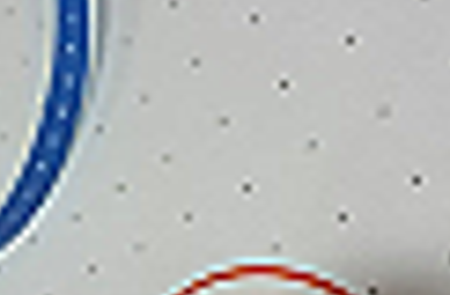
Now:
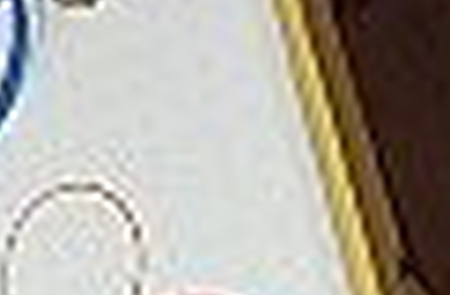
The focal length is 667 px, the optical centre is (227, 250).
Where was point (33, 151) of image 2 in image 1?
[132, 205]
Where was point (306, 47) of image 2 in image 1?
out of view
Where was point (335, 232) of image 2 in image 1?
out of view
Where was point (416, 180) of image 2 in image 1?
out of view
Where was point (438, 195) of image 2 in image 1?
out of view
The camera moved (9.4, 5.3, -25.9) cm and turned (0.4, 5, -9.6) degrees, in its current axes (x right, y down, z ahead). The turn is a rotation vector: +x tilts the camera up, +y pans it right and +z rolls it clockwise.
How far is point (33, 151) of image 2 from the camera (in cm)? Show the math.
Same point in image 1: (132, 205)
Lens distortion: small
Without the rotation = (132, 205) rotated by (-0.4, -5, 9.6) degrees = (81, 189)
Disparity in x = 81 - 33 = 48 px
Pixels from centre = 81 - 227 = -146 px
Depth = (focal length * move right - pixels from centre * move ahead) / disparity = (667 * 9.4 - (-146) * (-25.9)) / 48 = (6269.8 - 3781.4) / 48 = 2488.4 / 48 = 51.8 cm
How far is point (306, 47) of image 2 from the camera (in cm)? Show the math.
Same point in image 1: out of view, so can't triangulate
Estimated depth ≈ 40.1 cm
